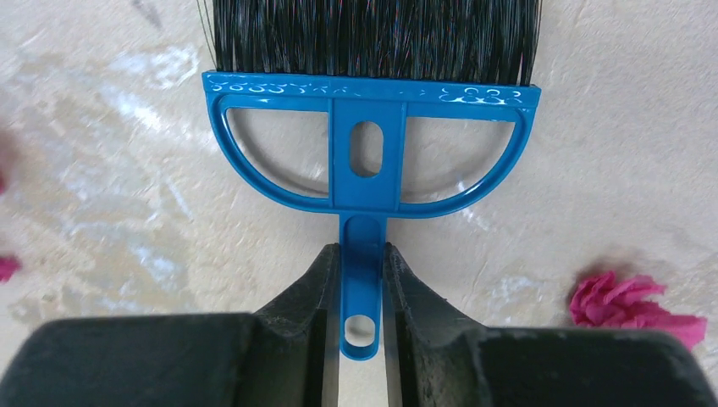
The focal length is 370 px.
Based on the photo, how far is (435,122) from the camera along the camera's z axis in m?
0.132

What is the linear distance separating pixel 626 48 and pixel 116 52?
0.566ft

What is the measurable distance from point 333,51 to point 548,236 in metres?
0.111

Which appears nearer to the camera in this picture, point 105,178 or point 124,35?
point 124,35

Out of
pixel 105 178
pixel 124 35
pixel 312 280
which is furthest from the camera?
pixel 105 178

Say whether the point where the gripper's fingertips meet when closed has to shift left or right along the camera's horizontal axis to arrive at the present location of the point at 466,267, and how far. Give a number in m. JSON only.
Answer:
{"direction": "right", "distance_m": 0.046}

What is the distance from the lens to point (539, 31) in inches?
4.63

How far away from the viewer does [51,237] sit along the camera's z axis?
0.531 feet

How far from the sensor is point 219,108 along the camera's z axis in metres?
0.121

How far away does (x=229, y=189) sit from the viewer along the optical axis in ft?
0.484

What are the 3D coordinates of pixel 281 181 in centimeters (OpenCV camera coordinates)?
(-3.3, -1.1, 14.5)

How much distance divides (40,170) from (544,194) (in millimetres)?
203

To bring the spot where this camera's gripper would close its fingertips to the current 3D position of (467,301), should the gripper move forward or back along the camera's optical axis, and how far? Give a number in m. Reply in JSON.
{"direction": "forward", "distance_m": 0.019}

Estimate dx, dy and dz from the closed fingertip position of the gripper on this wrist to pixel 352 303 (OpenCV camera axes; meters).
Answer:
(-0.004, 0.014, 0.008)

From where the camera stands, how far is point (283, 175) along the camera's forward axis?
5.67 inches

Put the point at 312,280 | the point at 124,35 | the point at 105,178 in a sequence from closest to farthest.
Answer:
the point at 312,280 → the point at 124,35 → the point at 105,178

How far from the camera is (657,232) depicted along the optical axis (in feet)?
0.485

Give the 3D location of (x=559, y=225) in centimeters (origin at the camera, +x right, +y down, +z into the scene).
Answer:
(7.9, 0.7, 14.8)

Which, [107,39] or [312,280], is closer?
[312,280]

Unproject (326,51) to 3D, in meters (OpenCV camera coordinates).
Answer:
(-0.012, -0.049, 0.113)

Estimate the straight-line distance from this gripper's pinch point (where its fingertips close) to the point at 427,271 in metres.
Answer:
0.031

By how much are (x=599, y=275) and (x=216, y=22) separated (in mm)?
176

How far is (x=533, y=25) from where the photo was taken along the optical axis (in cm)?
11.0

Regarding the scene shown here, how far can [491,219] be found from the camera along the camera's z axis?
0.148m

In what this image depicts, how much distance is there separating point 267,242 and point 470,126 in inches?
3.74
